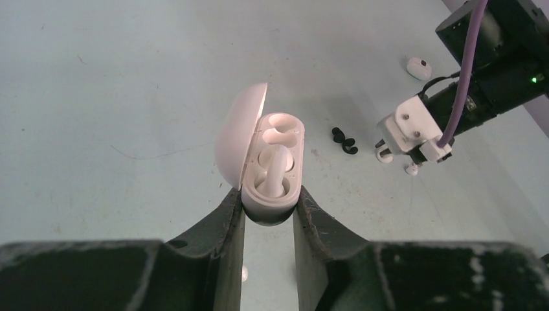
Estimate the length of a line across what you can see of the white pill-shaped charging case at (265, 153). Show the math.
Real span: about 3.9 cm
Opposite edges: (214, 151), (302, 156)
Span in the image = sqrt((302 - 214)^2 + (156 - 151)^2) = 88 px
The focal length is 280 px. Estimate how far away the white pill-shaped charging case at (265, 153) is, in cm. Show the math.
Depth = focal length * real span / span in the image = 280 * 3.9 / 88 = 12.4 cm
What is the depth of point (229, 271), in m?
0.089
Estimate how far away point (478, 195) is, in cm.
49.0
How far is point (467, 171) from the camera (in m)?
0.509
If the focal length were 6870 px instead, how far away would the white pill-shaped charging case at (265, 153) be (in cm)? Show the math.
Depth = focal length * real span / span in the image = 6870 * 3.9 / 88 = 304.5 cm
